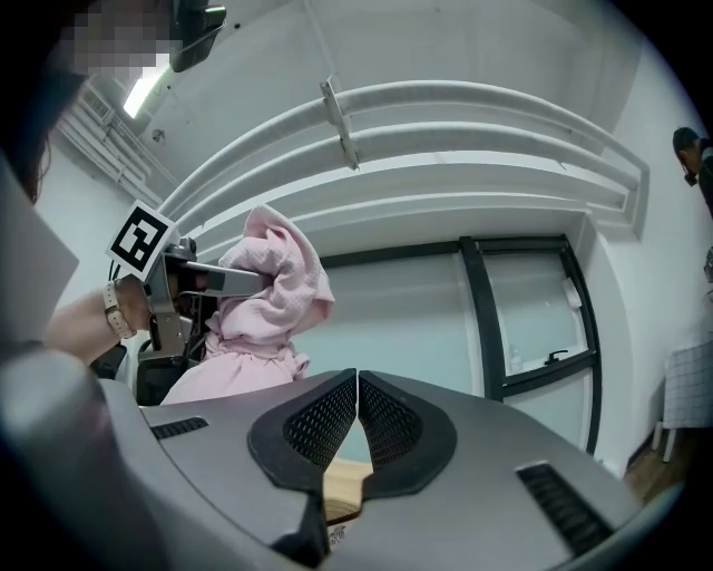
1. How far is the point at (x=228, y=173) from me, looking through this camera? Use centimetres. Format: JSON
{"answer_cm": 71.8}
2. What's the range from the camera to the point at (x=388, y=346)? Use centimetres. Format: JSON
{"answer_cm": 92.2}
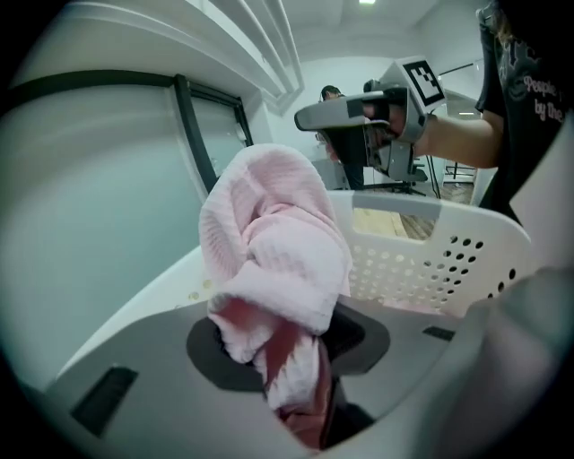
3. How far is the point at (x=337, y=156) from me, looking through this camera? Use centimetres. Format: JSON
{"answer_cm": 18.1}
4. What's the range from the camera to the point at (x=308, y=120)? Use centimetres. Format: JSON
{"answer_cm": 13.3}
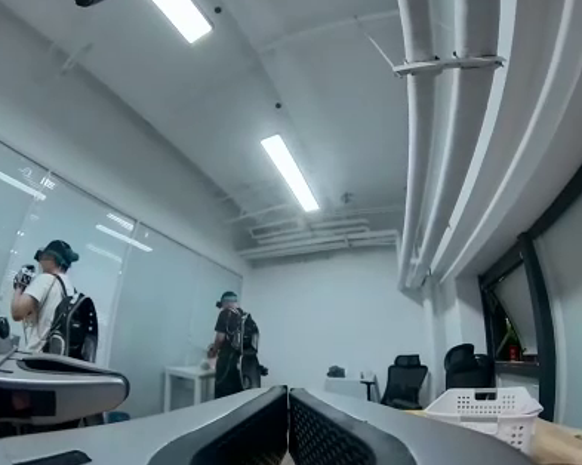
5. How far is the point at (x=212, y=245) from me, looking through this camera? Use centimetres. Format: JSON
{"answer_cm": 342.0}
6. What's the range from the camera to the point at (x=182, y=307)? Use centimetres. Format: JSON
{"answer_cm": 271.1}
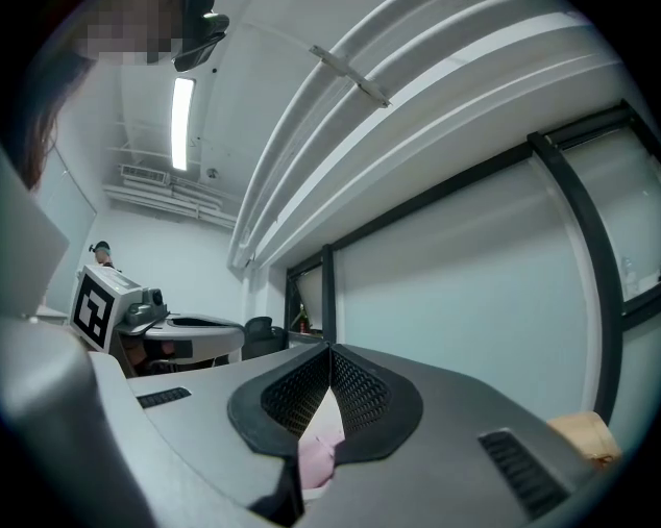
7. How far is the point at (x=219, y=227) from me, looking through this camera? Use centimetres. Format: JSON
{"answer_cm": 258.1}
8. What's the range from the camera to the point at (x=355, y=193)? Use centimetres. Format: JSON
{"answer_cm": 90.0}
